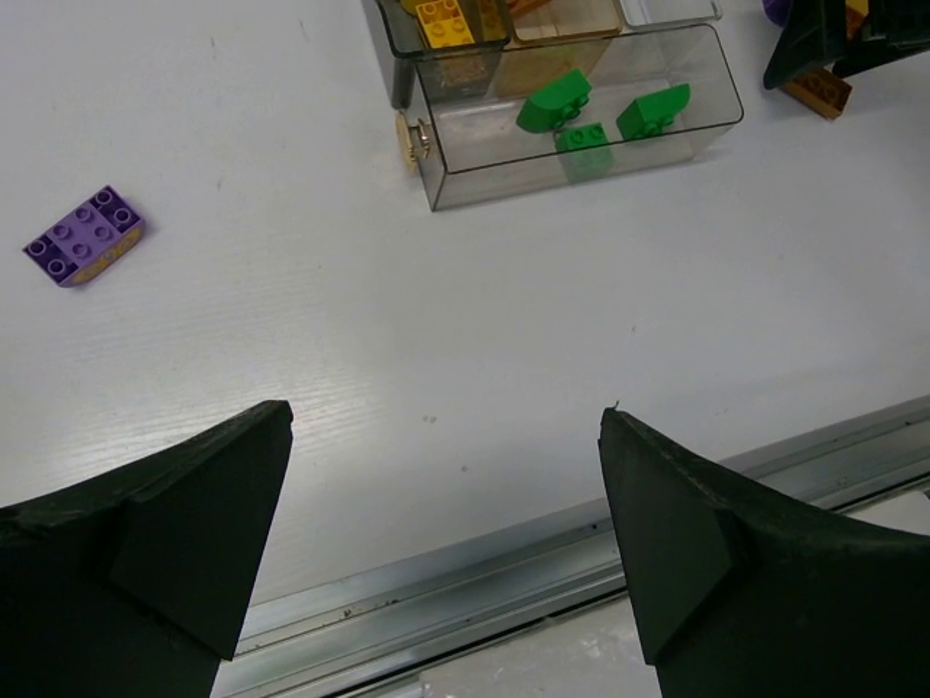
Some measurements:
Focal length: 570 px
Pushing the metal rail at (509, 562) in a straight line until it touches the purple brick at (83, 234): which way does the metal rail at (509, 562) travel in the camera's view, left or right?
Left.

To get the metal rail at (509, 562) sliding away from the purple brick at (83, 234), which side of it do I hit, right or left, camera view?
Left.

